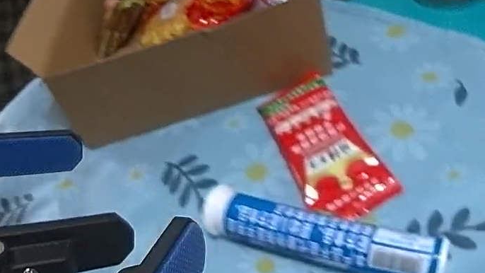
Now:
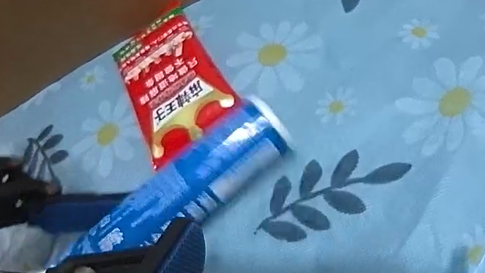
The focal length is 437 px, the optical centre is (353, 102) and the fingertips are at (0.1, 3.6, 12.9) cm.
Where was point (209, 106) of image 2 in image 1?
[357, 163]
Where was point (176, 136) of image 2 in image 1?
[329, 183]
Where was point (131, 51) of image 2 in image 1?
[281, 108]
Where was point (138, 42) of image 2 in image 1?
[287, 102]
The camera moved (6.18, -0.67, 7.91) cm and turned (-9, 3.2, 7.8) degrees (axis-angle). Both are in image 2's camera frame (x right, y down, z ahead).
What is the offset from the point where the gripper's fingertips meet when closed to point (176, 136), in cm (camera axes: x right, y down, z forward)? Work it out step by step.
In image 1: (329, 183)
Lens distortion: too large to triangulate
Depth ≈ 20.8 cm
Right of the camera ≈ -9.0 cm
Down from the camera ≈ 1.8 cm
Offset = (right, down, depth) - fingertips = (-9.0, 1.8, 20.8) - (0.1, 3.6, 12.9) = (-9.1, -1.8, 7.9) cm
Between the fingers? no
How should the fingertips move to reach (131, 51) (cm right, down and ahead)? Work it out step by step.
In image 1: (281, 108)
Lens distortion: too large to triangulate
Depth ≈ 24.6 cm
Right of the camera ≈ -13.8 cm
Down from the camera ≈ -3.1 cm
Offset = (right, down, depth) - fingertips = (-13.8, -3.1, 24.6) - (0.1, 3.6, 12.9) = (-13.9, -6.7, 11.7) cm
Between the fingers? no
